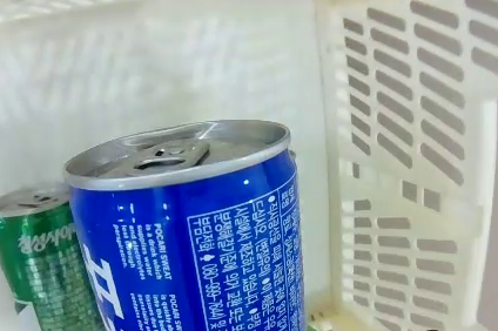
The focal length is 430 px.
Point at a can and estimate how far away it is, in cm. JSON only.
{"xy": [187, 209], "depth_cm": 8.1}
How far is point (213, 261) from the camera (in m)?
0.08
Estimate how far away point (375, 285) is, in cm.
24.8
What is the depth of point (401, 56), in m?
0.19
